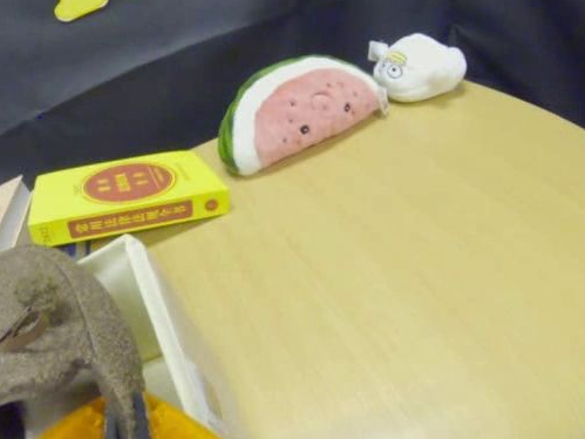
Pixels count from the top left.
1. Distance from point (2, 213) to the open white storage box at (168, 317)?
Around 438 mm, point to point.
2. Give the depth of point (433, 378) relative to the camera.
It's 267 mm away.
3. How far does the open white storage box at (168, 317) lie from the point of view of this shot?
It's roughly 174 mm from the lens.
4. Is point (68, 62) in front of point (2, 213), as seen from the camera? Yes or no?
No
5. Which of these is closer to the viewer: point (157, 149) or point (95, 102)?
Point (95, 102).
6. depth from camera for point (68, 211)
About 410 mm from the camera.
